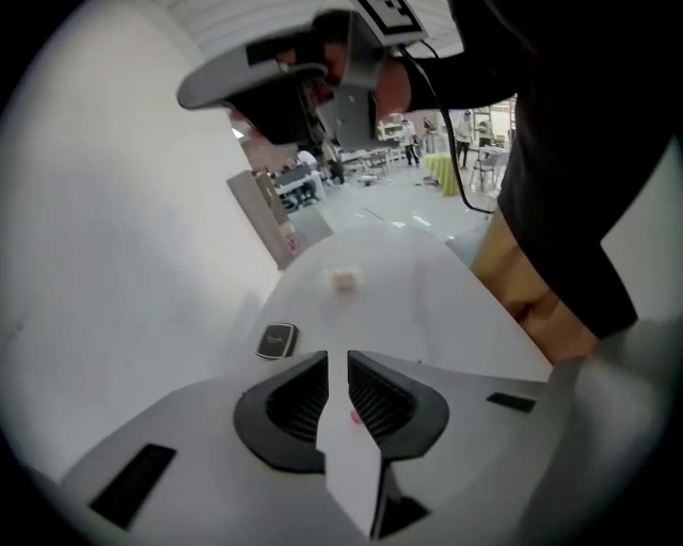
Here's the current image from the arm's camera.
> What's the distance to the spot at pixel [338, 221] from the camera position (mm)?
Approximately 2706 mm.
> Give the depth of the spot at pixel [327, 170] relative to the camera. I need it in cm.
Approximately 434.5 cm.
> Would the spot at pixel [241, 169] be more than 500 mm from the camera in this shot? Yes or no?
Yes.
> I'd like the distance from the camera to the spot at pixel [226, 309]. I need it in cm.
Approximately 38.2 cm.
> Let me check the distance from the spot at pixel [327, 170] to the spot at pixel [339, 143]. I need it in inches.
Approximately 204.3 in.
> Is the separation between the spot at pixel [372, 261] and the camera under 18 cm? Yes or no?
No.
